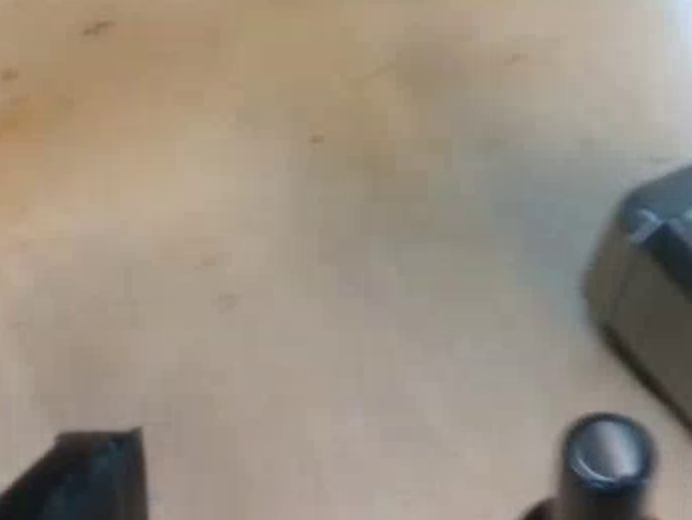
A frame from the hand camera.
**Question:** Can you tell me whether the point at (x=555, y=229) or the point at (x=141, y=9) is closer to the camera?
**Answer:** When the point at (x=555, y=229) and the point at (x=141, y=9) are compared by distance to the camera, the closer is the point at (x=555, y=229).

**Question:** Check whether the distance from the camera to the point at (x=217, y=277) is below 0.2 meters. Yes or no?
**Answer:** No.

**Question:** Give me the depth of the point at (x=303, y=443). Round it.
**Answer:** The camera's distance to the point at (x=303, y=443) comes out to 0.40 meters.

**Question:** Tell me the distance between the camera and the point at (x=585, y=85). Round it.
**Answer:** The photo places the point at (x=585, y=85) at a depth of 0.52 meters.

**Question:** Which one is closer up, the point at (x=59, y=485) or the point at (x=401, y=241)?
**Answer:** Looking at the point at (x=59, y=485) and the point at (x=401, y=241), what sits nearer the lens is the point at (x=59, y=485).

**Question:** I'd like to know the distance between the point at (x=59, y=485) and the point at (x=585, y=85). Round it.
**Answer:** As the crow flies, the point at (x=59, y=485) to the point at (x=585, y=85) is 0.44 meters.

**Question:** Checking: how far is the point at (x=141, y=9) from the point at (x=303, y=443)? Round it.
**Answer:** In the real scene, the point at (x=141, y=9) and the point at (x=303, y=443) are separated by 0.26 meters, point to point.

